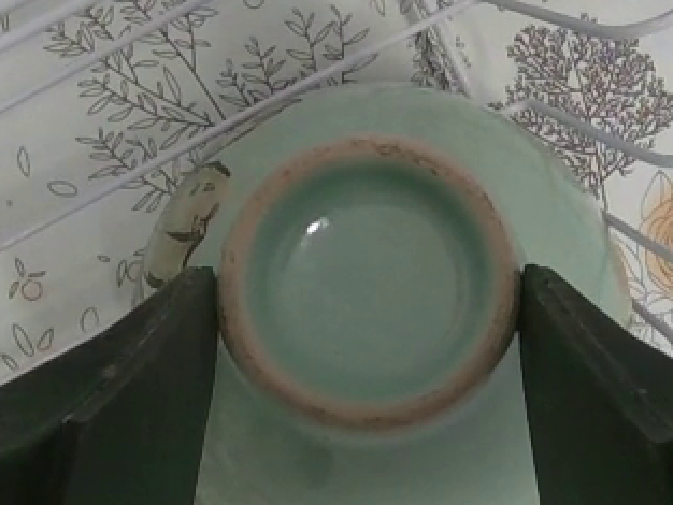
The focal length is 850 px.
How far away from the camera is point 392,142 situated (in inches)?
5.88

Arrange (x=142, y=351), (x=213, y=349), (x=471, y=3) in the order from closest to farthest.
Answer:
(x=142, y=351), (x=213, y=349), (x=471, y=3)

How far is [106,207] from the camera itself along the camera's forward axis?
0.23 m

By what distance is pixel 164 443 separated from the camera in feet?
0.36

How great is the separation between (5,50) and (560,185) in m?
0.14

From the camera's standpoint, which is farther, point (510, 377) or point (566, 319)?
point (510, 377)

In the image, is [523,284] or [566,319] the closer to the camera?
[566,319]

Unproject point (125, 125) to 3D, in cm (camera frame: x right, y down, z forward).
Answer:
(-5.7, -3.4, 22.8)

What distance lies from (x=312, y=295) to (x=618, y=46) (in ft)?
0.47

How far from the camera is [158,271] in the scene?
0.579ft

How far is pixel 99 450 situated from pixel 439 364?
0.239 feet

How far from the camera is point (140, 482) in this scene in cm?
10.1

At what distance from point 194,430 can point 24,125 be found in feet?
0.42

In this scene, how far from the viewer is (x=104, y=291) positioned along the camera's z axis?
0.24 metres

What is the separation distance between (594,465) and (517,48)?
16.6 centimetres

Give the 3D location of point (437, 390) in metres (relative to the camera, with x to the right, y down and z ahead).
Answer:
(0.017, 0.023, 0.145)

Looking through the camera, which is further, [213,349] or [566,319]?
[213,349]

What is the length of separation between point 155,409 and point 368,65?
0.15 meters

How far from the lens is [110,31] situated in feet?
0.73

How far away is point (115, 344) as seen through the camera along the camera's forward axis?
10.8 cm

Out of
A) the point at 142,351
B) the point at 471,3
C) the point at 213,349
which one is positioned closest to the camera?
the point at 142,351

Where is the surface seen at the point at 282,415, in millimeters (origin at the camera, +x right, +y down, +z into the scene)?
(-10, 29, 157)

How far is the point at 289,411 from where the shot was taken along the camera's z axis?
150mm
